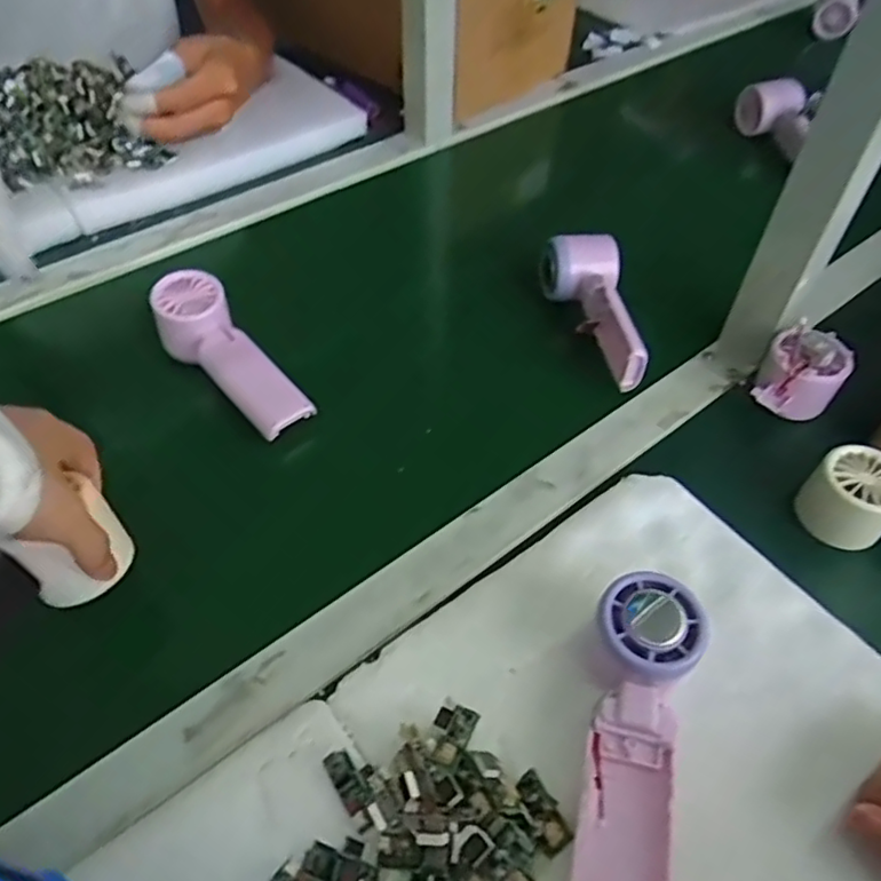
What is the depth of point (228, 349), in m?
0.526
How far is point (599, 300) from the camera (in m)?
0.552
